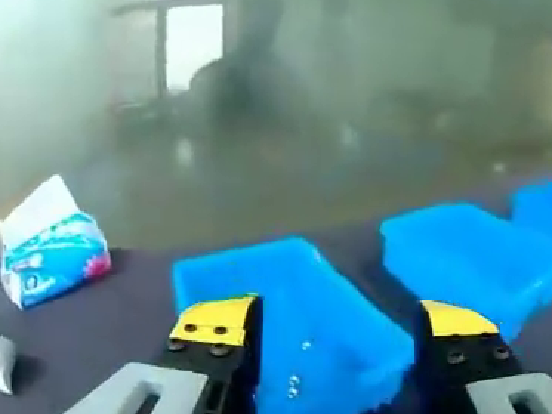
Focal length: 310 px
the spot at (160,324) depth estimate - 0.256 metres
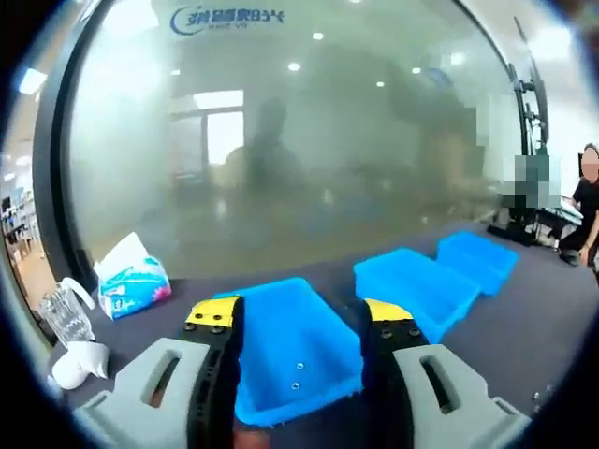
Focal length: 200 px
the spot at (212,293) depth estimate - 0.288 metres
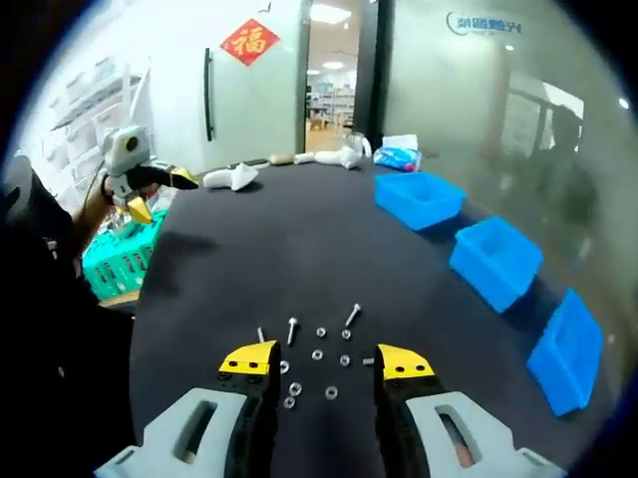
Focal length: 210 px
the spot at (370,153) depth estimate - 0.674 metres
